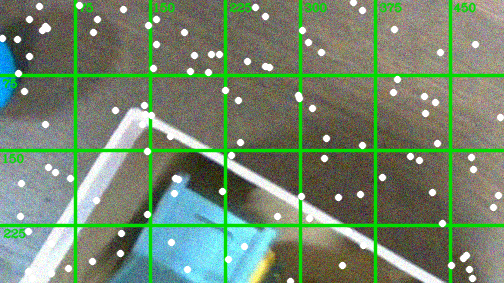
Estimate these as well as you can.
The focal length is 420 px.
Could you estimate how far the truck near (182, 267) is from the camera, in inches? 6.6
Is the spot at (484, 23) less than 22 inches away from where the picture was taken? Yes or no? Yes.
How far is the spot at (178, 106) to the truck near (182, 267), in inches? 4.4
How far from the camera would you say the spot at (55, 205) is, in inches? 9.9
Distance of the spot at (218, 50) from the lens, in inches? 10.0
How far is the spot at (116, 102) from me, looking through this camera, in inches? 10.1
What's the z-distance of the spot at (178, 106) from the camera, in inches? 9.9
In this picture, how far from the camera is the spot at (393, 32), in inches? 9.5
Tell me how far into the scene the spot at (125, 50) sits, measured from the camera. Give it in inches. 10.3
